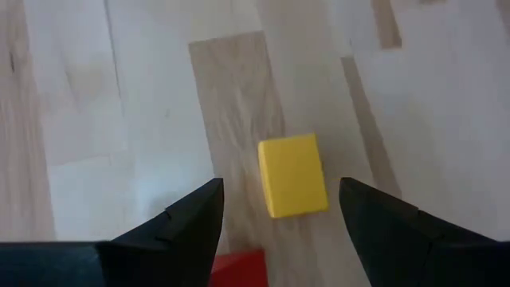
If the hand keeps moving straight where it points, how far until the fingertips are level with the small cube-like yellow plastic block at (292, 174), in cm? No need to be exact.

Approximately 2 cm.

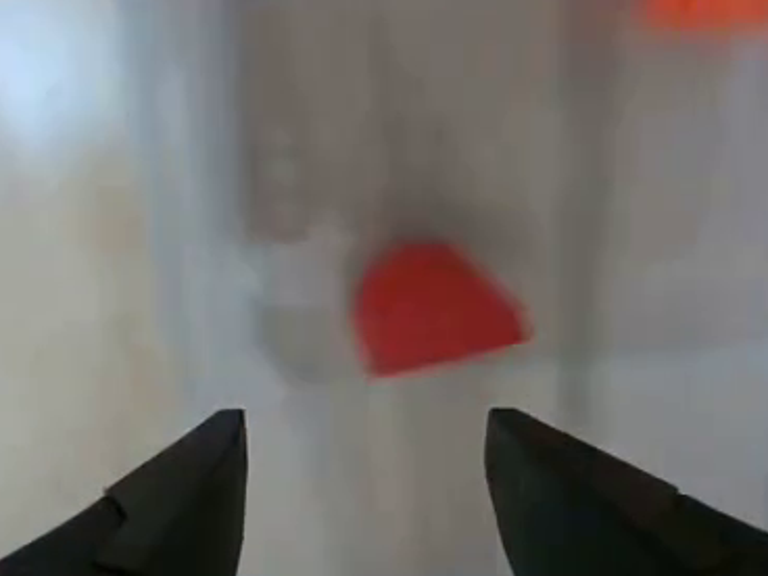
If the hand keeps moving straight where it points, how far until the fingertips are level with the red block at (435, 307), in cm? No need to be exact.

Approximately 8 cm.

